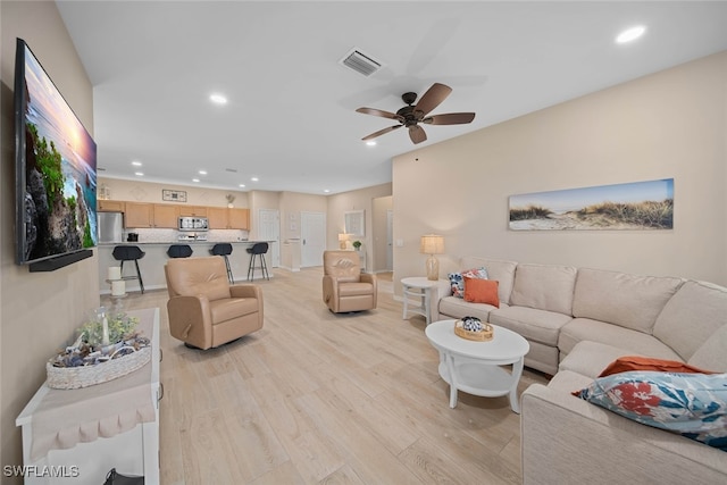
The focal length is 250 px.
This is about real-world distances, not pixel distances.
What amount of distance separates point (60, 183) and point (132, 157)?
4.40 m

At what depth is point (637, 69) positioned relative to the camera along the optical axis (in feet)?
7.23

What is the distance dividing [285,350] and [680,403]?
2780 mm

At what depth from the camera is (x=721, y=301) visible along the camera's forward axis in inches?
60.9

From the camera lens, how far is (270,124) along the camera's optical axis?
3.25 metres

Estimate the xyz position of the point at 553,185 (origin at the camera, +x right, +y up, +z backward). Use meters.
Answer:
(2.14, 0.64, -2.84)

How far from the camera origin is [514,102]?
2.74 meters

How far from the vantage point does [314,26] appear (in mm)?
1715

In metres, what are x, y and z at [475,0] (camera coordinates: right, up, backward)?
(0.67, 1.46, -1.51)

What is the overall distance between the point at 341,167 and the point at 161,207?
525cm

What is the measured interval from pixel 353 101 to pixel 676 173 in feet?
9.80

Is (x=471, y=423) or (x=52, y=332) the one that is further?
(x=471, y=423)

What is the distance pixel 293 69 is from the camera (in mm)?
2170

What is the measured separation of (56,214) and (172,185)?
7.27m

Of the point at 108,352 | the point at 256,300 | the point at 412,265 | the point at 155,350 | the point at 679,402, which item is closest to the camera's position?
the point at 679,402

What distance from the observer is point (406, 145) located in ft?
13.5

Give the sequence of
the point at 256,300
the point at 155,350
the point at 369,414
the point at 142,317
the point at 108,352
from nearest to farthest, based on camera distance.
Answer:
the point at 108,352 → the point at 155,350 → the point at 369,414 → the point at 142,317 → the point at 256,300

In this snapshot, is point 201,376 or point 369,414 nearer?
point 369,414

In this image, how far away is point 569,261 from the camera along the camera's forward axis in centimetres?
274

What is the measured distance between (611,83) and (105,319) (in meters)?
4.35

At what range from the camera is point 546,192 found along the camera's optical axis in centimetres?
288

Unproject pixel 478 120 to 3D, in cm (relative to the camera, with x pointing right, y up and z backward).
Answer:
(146, 154, -319)

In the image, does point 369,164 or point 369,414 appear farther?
point 369,164
